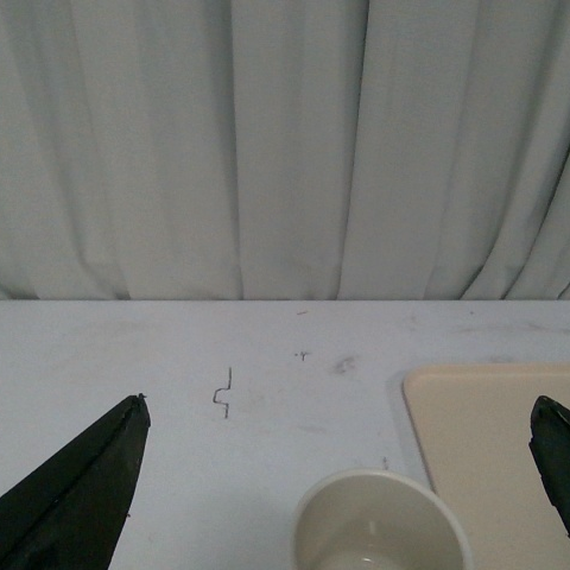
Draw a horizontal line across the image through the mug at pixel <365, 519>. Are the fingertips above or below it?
Above.

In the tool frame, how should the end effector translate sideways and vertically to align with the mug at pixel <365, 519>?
0.042 m to the right, 0.209 m down.

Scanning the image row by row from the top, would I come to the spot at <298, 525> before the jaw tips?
No.

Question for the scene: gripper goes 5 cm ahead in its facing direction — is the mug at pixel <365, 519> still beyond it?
Yes

